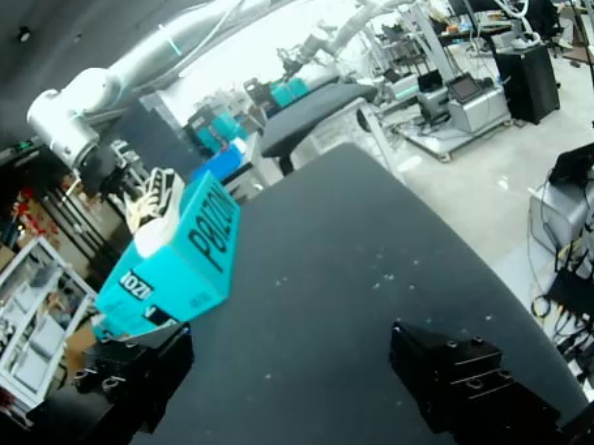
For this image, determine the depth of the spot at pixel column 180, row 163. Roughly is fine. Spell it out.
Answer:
One hundred seventy-nine centimetres.
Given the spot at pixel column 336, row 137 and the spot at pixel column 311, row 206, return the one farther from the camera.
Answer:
The spot at pixel column 336, row 137.
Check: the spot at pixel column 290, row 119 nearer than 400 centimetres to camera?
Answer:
Yes.
